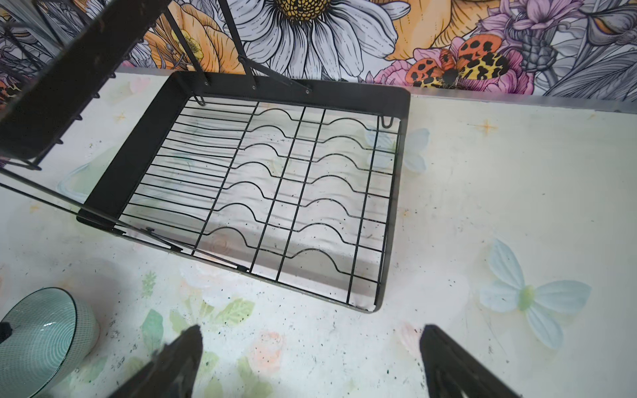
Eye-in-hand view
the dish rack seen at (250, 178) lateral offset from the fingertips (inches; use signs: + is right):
-3.6
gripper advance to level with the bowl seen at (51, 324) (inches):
6.3
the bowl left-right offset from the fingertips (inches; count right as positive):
-14.7
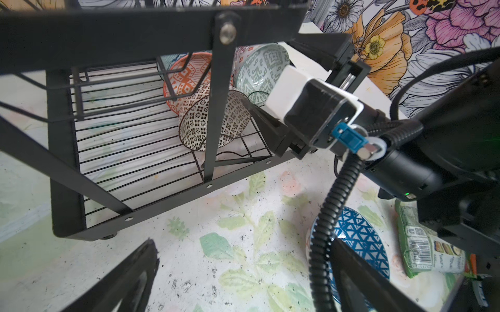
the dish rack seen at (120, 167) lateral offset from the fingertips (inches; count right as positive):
-7.4
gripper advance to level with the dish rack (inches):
6.8
